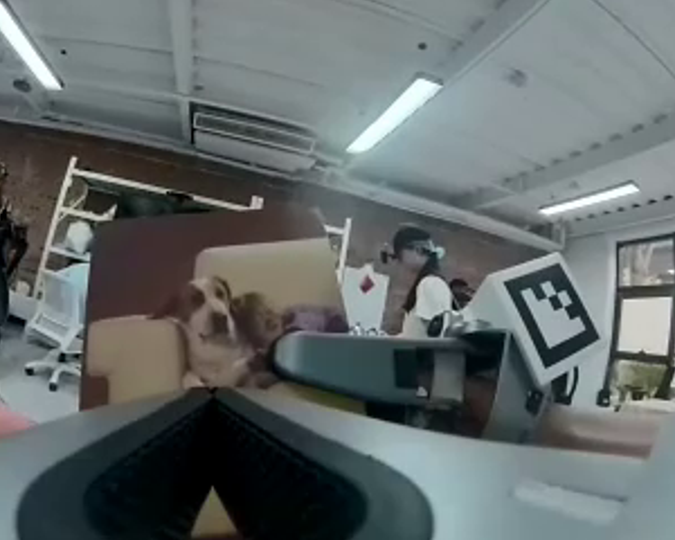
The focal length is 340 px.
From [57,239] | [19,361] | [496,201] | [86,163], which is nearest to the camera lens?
[19,361]

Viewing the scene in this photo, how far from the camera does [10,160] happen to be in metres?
2.943

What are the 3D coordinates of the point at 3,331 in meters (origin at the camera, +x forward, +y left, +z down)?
(2.383, 3.315, 0.784)

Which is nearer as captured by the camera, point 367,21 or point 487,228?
point 367,21

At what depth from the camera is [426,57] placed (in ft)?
8.164

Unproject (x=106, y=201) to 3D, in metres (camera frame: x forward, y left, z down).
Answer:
(3.374, 2.711, -0.807)

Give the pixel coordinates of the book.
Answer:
[214, 316]

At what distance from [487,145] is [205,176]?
3.305m

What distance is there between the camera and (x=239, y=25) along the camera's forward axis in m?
2.159

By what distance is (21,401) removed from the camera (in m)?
1.568

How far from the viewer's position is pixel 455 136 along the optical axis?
361.0 cm

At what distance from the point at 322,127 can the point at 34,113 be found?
391.9cm

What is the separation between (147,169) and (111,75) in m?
1.305

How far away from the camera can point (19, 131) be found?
3004 millimetres

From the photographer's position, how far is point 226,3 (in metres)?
1.925

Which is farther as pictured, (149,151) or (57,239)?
(149,151)

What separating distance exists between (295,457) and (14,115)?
18.094 feet

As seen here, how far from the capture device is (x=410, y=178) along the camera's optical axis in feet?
15.574
